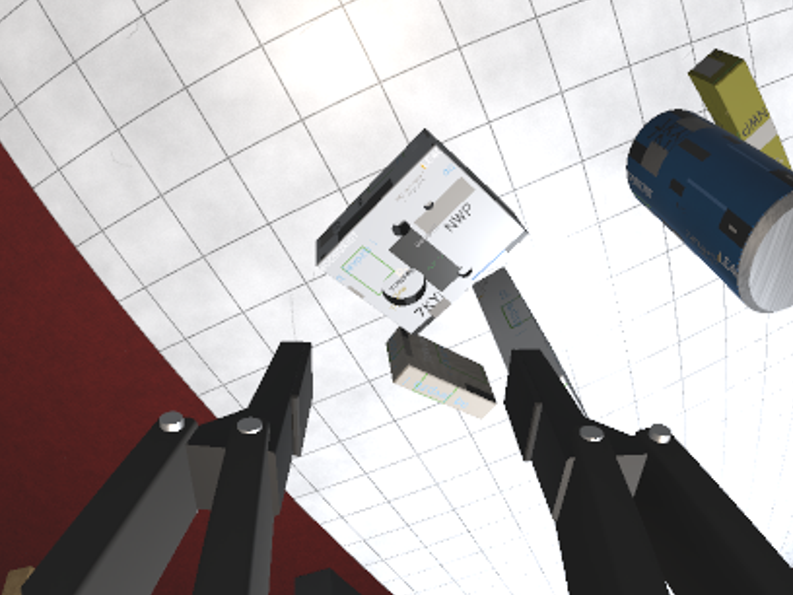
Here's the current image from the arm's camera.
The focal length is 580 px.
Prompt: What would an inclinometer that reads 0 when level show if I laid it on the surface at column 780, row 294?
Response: 0 deg

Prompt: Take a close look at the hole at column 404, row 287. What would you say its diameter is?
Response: 1.0 inches

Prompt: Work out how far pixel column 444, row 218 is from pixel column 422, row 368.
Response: 3.7 inches

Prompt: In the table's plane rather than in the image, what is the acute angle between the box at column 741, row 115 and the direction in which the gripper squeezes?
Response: 44 deg

